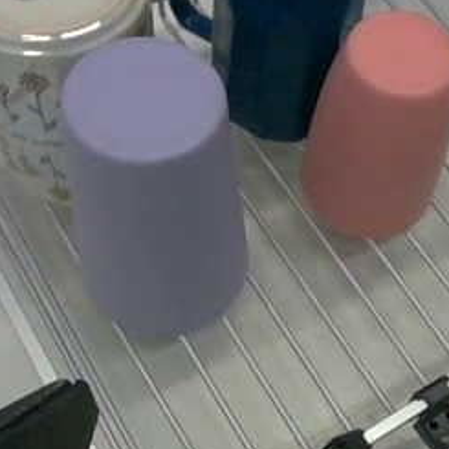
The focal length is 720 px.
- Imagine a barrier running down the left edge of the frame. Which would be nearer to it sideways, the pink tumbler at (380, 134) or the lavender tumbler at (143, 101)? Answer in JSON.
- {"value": "the lavender tumbler"}
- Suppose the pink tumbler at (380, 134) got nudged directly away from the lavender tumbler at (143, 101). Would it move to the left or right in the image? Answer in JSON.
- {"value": "right"}
